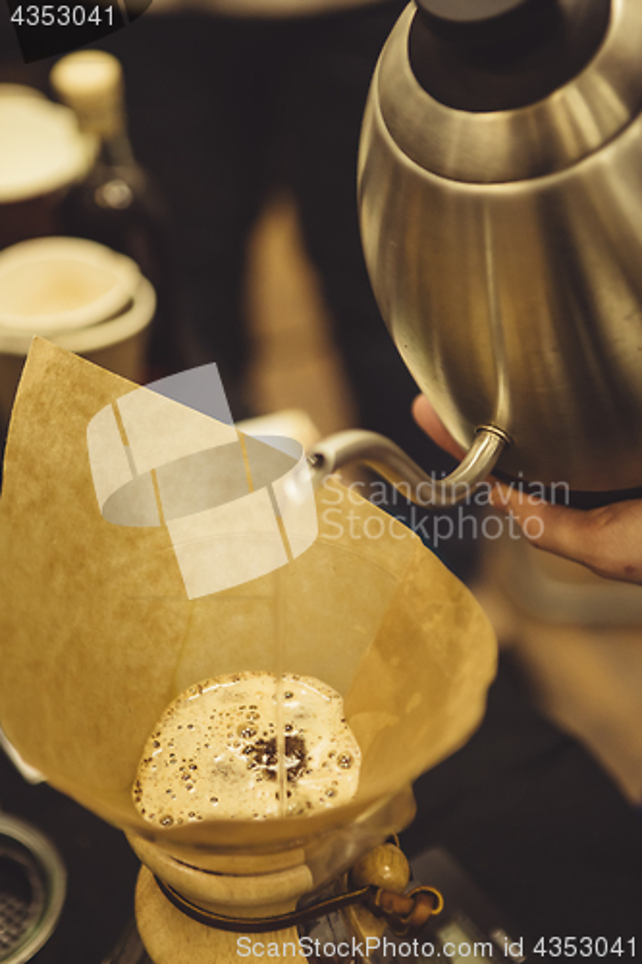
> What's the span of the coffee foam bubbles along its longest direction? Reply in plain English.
That's around 8.1 centimetres.
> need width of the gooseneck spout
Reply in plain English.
Just about 1.3 centimetres.
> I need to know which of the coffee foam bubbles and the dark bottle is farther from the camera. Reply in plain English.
It would be the dark bottle.
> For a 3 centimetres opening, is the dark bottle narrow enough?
No
